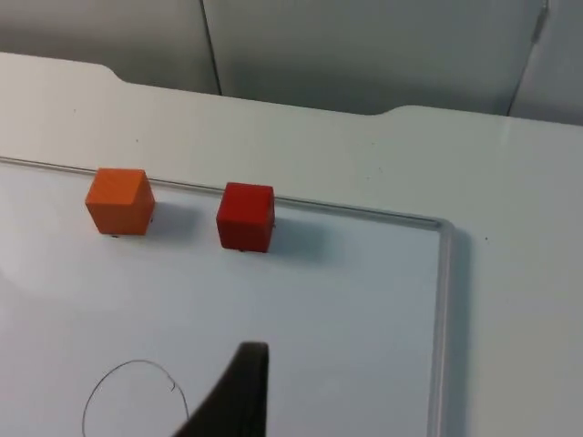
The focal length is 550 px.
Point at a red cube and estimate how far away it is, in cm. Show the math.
Pixel: (247, 218)
Edge pixels: (242, 250), (248, 184)
Size in the image = sqrt((248 - 242)**2 + (250 - 184)**2) = 66 px
True size ~ 6.9 cm
Depth = focal length * true size / size in the image = 550 * 6.9 / 66 = 57.5 cm
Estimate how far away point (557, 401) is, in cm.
48.0
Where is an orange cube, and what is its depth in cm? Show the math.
Pixel: (119, 201)
Edge pixels: (85, 201), (154, 203)
Size in the image = sqrt((154 - 85)**2 + (203 - 201)**2) = 69 px
True size ~ 7.4 cm
Depth = focal length * true size / size in the image = 550 * 7.4 / 69 = 59.0 cm
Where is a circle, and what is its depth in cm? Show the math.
Pixel: (138, 397)
Edge pixels: (88, 397), (185, 397)
Size in the image = 185 - 88 = 97 px
True size ~ 8.5 cm
Depth = focal length * true size / size in the image = 550 * 8.5 / 97 = 48.2 cm
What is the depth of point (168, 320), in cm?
53.4
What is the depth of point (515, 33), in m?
0.634
